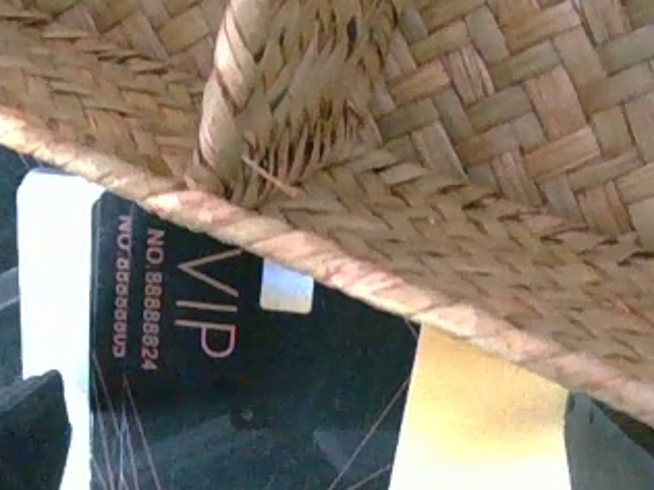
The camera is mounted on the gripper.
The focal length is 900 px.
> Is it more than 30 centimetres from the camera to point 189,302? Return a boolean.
False
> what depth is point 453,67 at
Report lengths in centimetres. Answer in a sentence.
Seen from the camera, point 453,67 lies at a depth of 15.3 centimetres.
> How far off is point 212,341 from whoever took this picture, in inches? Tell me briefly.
The depth of point 212,341 is 5.9 inches.
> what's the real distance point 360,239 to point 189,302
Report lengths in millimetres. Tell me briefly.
The straight-line distance between point 360,239 and point 189,302 is 43 millimetres.
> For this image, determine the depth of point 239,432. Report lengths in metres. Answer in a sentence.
The estimated depth of point 239,432 from the camera is 0.153 metres.
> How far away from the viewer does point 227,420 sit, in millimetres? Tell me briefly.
Point 227,420 lies at roughly 153 millimetres from the camera.
